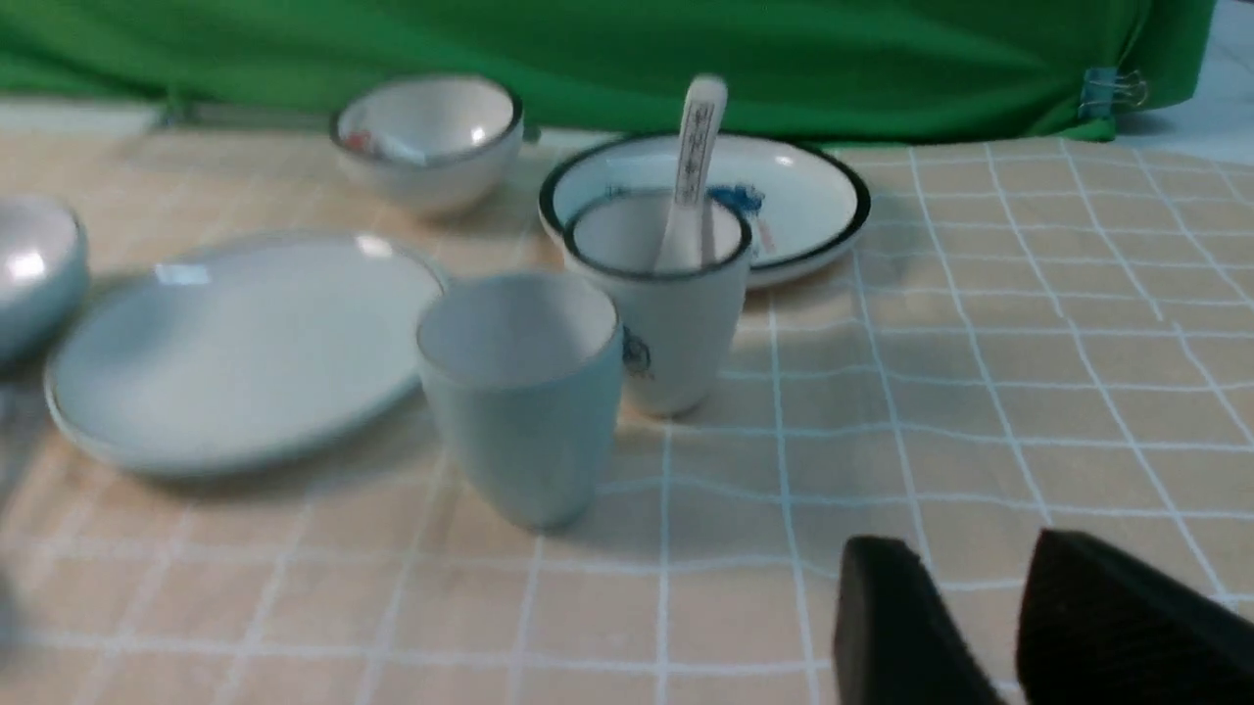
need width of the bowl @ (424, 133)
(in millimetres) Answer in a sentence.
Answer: The real width of the bowl @ (424, 133) is roughly 105 mm.
